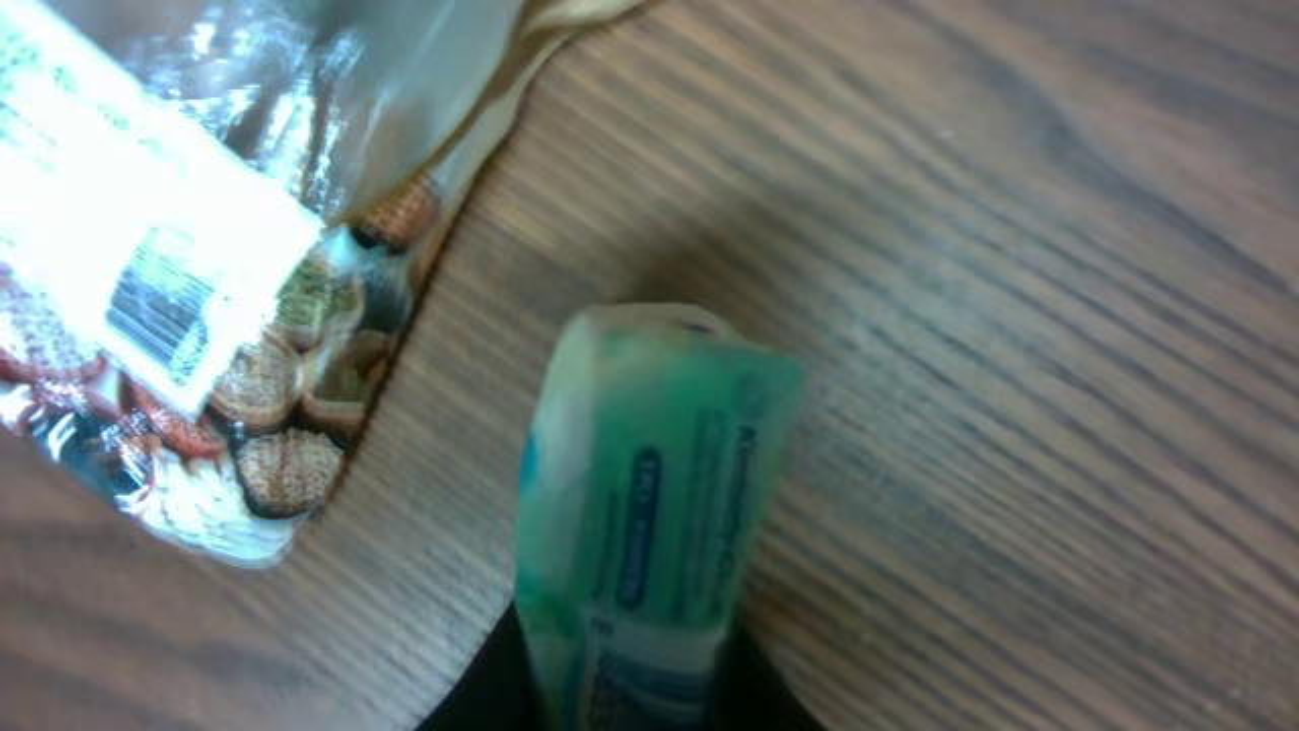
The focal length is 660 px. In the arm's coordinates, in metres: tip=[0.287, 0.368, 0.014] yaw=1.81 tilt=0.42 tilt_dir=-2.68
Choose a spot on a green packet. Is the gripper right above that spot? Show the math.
Green packet: pixel (664, 409)
Spot straight below the gripper: (642, 603)
Error right in the image ≈ 0.004 m
Error up in the image ≈ 0.031 m
Image right, in the arm's axes = (cos(yaw), sin(yaw)) = (cos(1.81), sin(1.81)) = (-0.237, 0.972)
Image up, in the arm's axes = (-sin(yaw), cos(yaw)) = (-0.972, -0.237)
Move = error right * image right + error up * image up = 0.004 * (-0.237, 0.972) + 0.031 * (-0.972, -0.237) = (-0.031, -0.003) m
Target = tip + move = (0.287, 0.368) + (-0.031, -0.003) = (0.256, 0.365) m
Distance to move = sqrt((-0.031)^2 + (-0.003)^2) = 0.031 m
Lined up (within 0.02 m)? 0.031 >= 0.02, so no
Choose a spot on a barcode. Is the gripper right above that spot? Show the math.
Barcode: pixel (159, 295)
Spot straight below the gripper: (642, 603)
Error right in the image ≈ -0.069 m
Error up in the image ≈ 0.044 m
Image right, in the arm's axes = (cos(yaw), sin(yaw)) = (cos(1.81), sin(1.81)) = (-0.237, 0.972)
Image up, in the arm's axes = (-sin(yaw), cos(yaw)) = (-0.972, -0.237)
Move = error right * image right + error up * image up = -0.069 * (-0.237, 0.972) + 0.044 * (-0.972, -0.237) = (-0.026, -0.077) m
Target = tip + move = (0.287, 0.368) + (-0.026, -0.077) = (0.261, 0.291) m
Distance to move = sqrt((-0.026)^2 + (-0.077)^2) = 0.081 m
Lined up (within 0.02 m)? 0.081 >= 0.02, so no
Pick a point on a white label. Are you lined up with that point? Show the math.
White label: pixel (151, 232)
Spot straight below the gripper: (642, 603)
Error right in the image ≈ -0.067 m
Error up in the image ≈ 0.052 m
Image right, in the arm's axes = (cos(yaw), sin(yaw)) = (cos(1.81), sin(1.81)) = (-0.237, 0.972)
Image up, in the arm's axes = (-sin(yaw), cos(yaw)) = (-0.972, -0.237)
Move = error right * image right + error up * image up = -0.067 * (-0.237, 0.972) + 0.052 * (-0.972, -0.237) = (-0.035, -0.077) m
Target = tip + move = (0.287, 0.368) + (-0.035, -0.077) = (0.252, 0.291) m
Distance to move = sqrt((-0.035)^2 + (-0.077)^2) = 0.085 m
Lined up (within 0.02 m)? 0.085 >= 0.02, so no
